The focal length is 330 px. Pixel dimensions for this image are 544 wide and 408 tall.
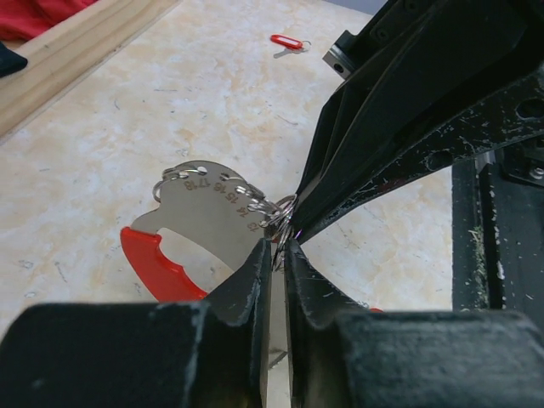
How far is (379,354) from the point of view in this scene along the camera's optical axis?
0.102 ft

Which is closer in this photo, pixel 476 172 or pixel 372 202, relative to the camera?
pixel 372 202

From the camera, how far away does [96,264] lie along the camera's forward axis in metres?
0.240

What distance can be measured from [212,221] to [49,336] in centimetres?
11.9

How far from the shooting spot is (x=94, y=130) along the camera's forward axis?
0.319 meters

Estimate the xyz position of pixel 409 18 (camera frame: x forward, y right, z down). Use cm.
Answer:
(13.0, 5.2, -7.4)

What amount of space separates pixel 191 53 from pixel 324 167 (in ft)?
1.144

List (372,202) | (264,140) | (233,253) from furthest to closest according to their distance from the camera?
(264,140)
(372,202)
(233,253)

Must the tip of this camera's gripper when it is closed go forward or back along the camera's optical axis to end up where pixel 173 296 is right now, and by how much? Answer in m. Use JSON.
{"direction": "forward", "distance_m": 0.035}

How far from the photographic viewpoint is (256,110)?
1.225 ft

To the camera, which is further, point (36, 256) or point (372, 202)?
point (372, 202)

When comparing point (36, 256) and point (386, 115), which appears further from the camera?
point (36, 256)

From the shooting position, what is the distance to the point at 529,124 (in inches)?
3.93

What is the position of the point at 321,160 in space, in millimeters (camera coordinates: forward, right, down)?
(170, 23, -23)

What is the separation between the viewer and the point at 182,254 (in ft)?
0.836

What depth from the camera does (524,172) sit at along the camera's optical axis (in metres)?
0.357

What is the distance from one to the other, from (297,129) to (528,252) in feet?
0.827

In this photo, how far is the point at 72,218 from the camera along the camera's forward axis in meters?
0.259

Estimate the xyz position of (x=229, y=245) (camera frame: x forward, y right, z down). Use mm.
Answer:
(157, -22, 19)

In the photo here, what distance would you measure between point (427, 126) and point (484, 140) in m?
0.019

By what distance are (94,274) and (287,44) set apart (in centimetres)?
39.0

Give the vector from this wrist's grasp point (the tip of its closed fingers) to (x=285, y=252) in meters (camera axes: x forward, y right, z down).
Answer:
(-0.008, 0.003, 0.001)

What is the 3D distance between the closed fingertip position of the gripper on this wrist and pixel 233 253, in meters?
0.025

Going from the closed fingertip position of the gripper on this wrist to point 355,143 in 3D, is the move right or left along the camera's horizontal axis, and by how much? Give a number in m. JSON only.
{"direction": "right", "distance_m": 0.030}

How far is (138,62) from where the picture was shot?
396 millimetres

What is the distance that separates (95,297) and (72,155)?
0.464 feet

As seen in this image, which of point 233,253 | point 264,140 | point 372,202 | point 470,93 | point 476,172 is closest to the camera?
point 470,93
